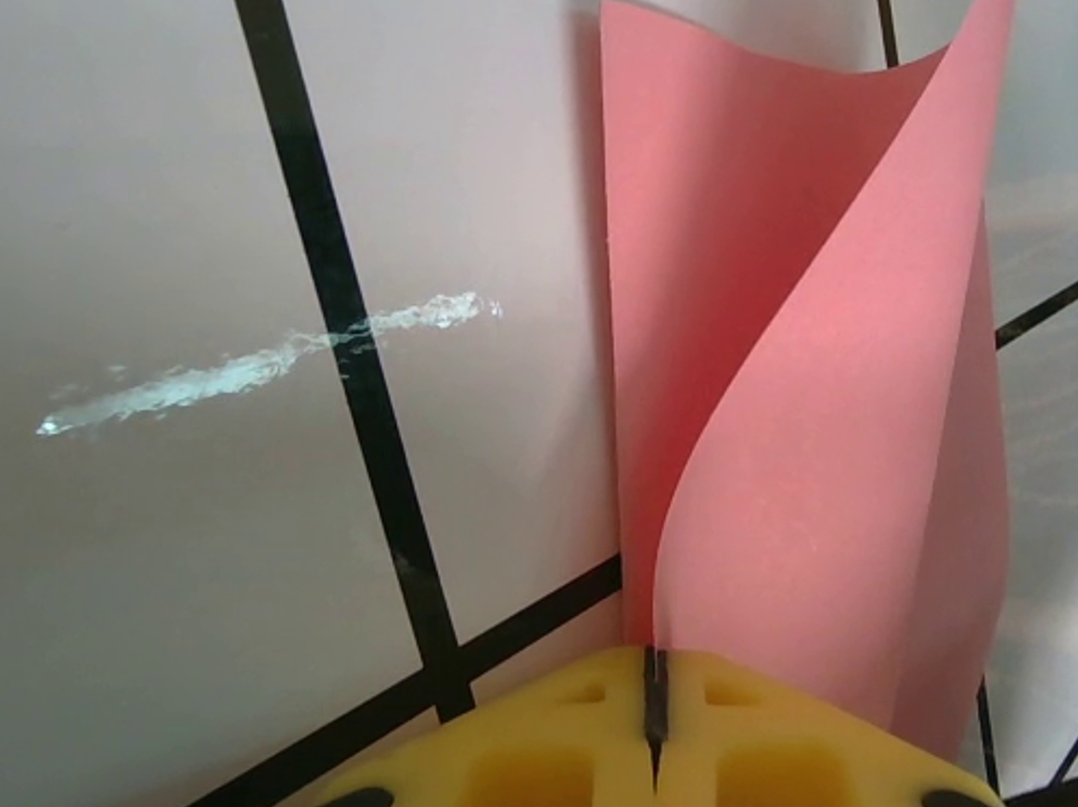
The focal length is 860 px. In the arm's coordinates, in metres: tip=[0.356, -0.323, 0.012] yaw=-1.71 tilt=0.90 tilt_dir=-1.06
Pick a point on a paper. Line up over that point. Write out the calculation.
Paper: pixel (814, 526)
Going straight down, the gripper lands at: (625, 682)
Error right in the image ≈ 0.022 m
Error up in the image ≈ 0.016 m
Image right, in the arm's axes = (cos(yaw), sin(yaw)) = (cos(-1.71), sin(-1.71)) = (-0.139, -0.990)
Image up, in the arm's axes = (-sin(yaw), cos(yaw)) = (0.990, -0.139)
Move = error right * image right + error up * image up = 0.022 * (-0.139, -0.990) + 0.016 * (0.990, -0.139) = (0.013, -0.024) m
New position = tip + move = (0.356, -0.323) + (0.013, -0.024) = (0.369, -0.347) m
Distance to move = sqrt(0.013^2 + (-0.024)^2) = 0.027 m
Lined up before moving (within 0.02 m)? 0.027 >= 0.02, so no
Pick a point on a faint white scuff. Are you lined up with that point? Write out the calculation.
Faint white scuff: pixel (178, 387)
Going straight down, the gripper lands at: (625, 682)
Error right in the image ≈ -0.047 m
Error up in the image ≈ 0.032 m
Image right, in the arm's axes = (cos(yaw), sin(yaw)) = (cos(-1.71), sin(-1.71)) = (-0.139, -0.990)
Image up, in the arm's axes = (-sin(yaw), cos(yaw)) = (0.990, -0.139)
Move = error right * image right + error up * image up = -0.047 * (-0.139, -0.990) + 0.032 * (0.990, -0.139) = (0.038, 0.042) m
New position = tip + move = (0.356, -0.323) + (0.038, 0.042) = (0.394, -0.281) m
Distance to move = sqrt(0.038^2 + 0.042^2) = 0.057 m
Lined up (within 0.02 m)? 0.057 >= 0.02, so no
